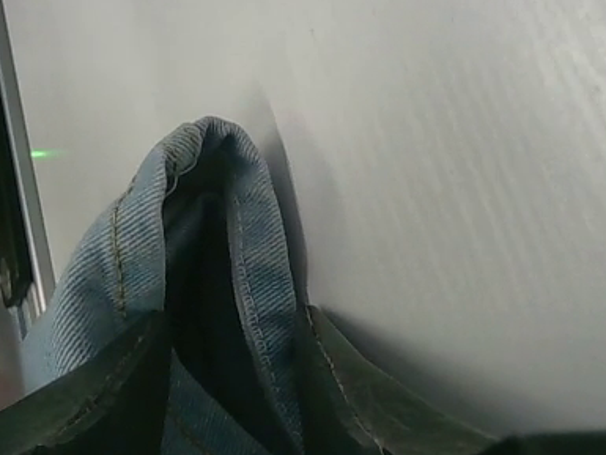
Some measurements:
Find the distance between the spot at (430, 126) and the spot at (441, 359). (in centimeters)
4.2 cm
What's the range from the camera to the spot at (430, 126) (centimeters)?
11.3 cm
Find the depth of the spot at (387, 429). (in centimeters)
7.6 cm
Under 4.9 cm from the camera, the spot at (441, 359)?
no
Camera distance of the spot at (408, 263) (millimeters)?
118 mm
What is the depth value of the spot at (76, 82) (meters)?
0.276 m
